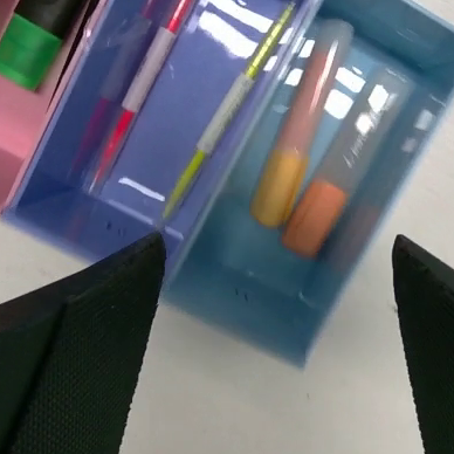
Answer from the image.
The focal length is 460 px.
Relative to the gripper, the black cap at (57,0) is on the left.
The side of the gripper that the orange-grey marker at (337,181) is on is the right.
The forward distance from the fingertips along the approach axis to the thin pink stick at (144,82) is 0.12 m.
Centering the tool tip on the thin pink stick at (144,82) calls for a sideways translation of 0.08 m left.
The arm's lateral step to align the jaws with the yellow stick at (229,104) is 0.03 m left.
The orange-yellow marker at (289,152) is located 0.12 m from the end effector's fingertips.
